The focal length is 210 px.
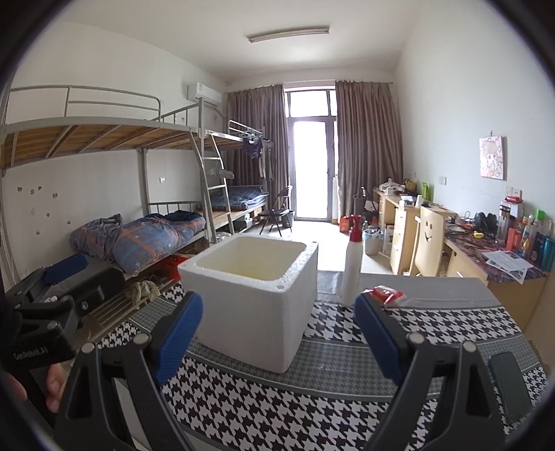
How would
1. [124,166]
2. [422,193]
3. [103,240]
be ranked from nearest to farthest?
[103,240]
[124,166]
[422,193]

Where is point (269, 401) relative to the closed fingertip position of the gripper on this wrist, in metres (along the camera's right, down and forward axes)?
(-0.013, 0.191, 0.100)

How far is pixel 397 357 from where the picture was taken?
0.064 metres

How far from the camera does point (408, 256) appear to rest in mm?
1686

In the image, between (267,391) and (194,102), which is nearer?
(267,391)

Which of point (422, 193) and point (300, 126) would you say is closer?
point (422, 193)

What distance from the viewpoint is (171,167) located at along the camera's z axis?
8.887 feet

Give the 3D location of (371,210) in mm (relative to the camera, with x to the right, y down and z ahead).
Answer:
(1402, -395, 2973)

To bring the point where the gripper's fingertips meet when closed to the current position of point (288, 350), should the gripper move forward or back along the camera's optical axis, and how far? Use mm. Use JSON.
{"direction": "forward", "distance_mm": 134}

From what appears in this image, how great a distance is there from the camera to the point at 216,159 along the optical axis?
2.066m

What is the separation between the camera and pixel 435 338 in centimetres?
29.2

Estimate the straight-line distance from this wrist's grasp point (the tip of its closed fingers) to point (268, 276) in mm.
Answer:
285

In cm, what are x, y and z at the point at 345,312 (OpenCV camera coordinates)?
(14.4, 16.2, 42.0)

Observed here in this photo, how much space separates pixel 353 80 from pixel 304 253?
13.522 feet

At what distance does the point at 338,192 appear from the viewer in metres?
3.666

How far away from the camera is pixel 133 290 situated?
1.422 meters

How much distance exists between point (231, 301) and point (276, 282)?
2.60 inches

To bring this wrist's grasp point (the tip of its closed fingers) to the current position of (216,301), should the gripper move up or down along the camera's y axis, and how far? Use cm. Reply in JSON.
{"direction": "down", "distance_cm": 5.2}

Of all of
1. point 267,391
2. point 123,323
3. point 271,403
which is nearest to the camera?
point 271,403

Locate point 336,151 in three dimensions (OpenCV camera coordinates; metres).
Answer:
(1.071, -1.558, 3.573)

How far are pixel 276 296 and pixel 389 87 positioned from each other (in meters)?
4.302

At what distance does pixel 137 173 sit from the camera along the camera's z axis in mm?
2143

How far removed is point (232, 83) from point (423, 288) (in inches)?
186.03

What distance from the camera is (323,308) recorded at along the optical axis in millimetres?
438

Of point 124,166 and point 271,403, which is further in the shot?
point 124,166

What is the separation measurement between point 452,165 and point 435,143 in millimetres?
495

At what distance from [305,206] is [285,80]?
258.0 centimetres
